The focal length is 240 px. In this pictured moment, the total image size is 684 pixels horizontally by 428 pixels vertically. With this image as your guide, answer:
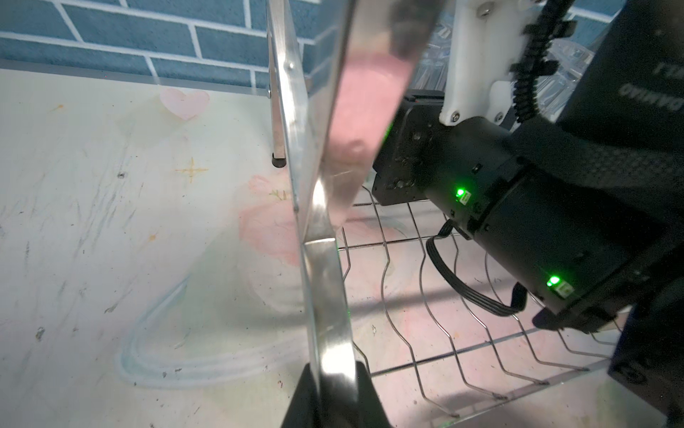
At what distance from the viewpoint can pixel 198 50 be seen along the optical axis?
0.297 m

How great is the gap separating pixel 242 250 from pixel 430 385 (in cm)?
20.5

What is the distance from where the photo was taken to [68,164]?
229 millimetres

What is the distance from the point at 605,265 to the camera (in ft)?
0.280

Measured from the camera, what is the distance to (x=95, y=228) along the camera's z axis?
8.28 inches

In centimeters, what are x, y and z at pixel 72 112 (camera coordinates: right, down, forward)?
(-27.2, -11.9, 25.1)

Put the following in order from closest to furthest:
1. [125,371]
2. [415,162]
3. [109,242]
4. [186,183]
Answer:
[415,162] < [125,371] < [109,242] < [186,183]

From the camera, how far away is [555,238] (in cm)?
9.6

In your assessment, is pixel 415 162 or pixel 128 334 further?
pixel 128 334

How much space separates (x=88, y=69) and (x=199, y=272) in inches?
11.59

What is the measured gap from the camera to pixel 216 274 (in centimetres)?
21.4

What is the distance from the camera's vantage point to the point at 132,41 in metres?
0.282

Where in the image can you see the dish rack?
(325, 277)

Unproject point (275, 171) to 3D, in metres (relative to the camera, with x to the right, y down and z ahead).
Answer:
(-0.066, -0.065, 0.271)

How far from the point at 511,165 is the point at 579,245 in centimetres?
4.0

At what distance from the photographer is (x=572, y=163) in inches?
3.07

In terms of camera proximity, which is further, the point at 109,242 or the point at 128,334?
the point at 109,242

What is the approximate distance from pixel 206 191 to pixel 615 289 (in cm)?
28.7
